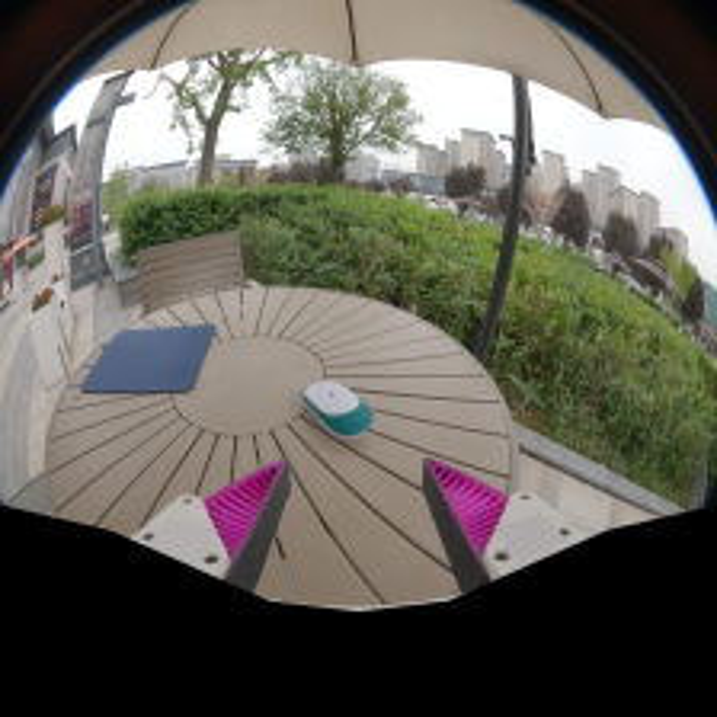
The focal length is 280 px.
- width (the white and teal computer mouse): 2.0 inches
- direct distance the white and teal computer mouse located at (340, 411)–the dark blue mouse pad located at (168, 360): 12.5 inches
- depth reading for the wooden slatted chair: 35.2 inches
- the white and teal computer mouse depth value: 12.5 inches
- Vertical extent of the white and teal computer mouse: 1.1 inches
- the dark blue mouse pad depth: 15.6 inches
